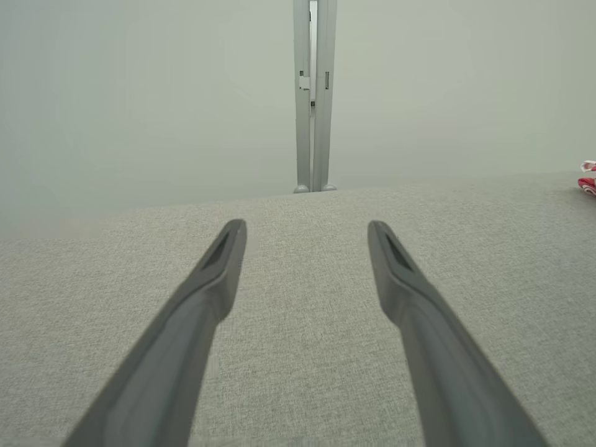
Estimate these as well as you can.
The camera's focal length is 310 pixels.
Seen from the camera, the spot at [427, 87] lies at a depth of 0.678 meters.
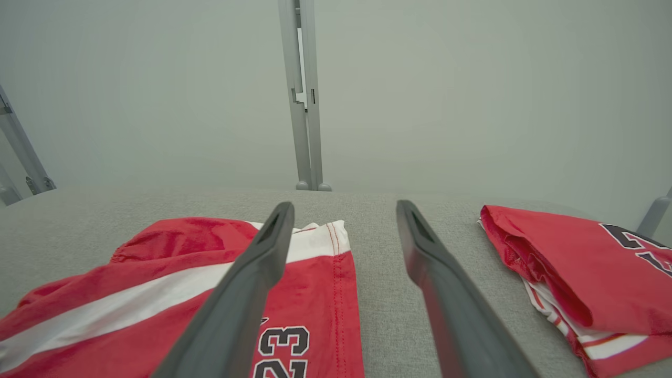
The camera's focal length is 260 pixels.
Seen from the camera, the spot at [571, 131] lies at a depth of 0.609 meters.
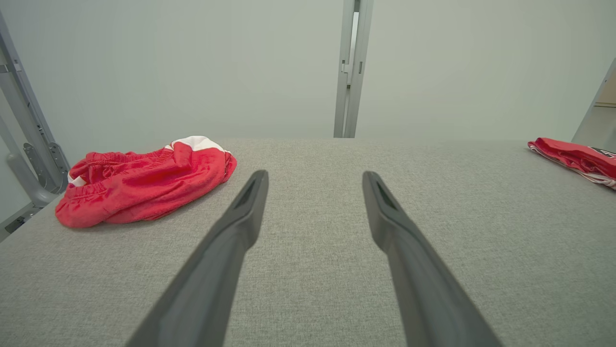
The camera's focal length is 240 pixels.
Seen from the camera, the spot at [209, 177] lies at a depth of 0.310 meters.
